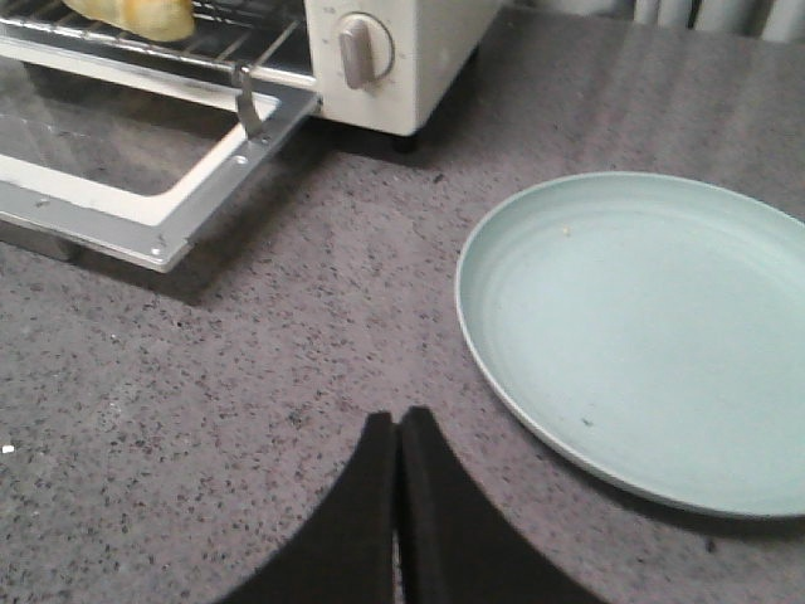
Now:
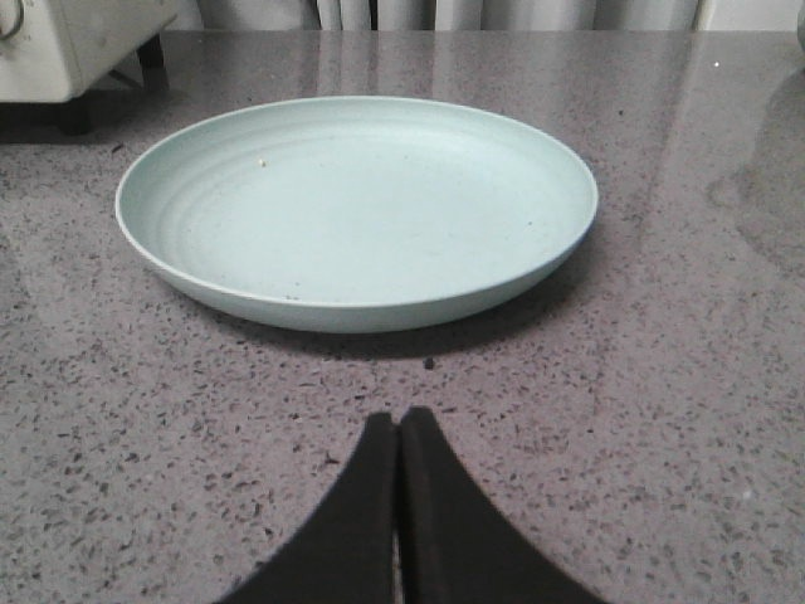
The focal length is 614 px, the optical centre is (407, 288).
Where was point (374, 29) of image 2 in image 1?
[690, 27]
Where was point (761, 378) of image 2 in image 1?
out of view
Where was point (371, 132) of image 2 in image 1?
[682, 217]
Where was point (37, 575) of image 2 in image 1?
out of view
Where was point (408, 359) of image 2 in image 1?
[689, 531]
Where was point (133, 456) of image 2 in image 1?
hidden
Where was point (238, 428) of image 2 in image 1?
hidden
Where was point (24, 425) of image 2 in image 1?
hidden
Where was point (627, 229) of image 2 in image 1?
out of view
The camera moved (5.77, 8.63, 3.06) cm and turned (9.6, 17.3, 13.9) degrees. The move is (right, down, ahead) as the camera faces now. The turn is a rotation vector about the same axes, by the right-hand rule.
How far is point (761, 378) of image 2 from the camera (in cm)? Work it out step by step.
In image 1: out of view, so can't triangulate
Estimated depth ≈ 20.5 cm
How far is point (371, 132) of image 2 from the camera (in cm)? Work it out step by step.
In image 1: (682, 217)
Lens distortion: small
With the camera's turn undone = (682, 217) rotated by (-9.6, -17.3, -13.9) degrees = (470, 284)
Parallax in y = 284 - 132 = 152 px
Pixels from centre = 284 - 288 = -4 px
Depth = (focal length · move down - pixels from centre · move ahead) / parallax = (614 · 8.63 - (-4) · 3.06) / 152 = (5298.82 - (-12.24)) / 152 = 5311.06 / 152 = 34.9 cm
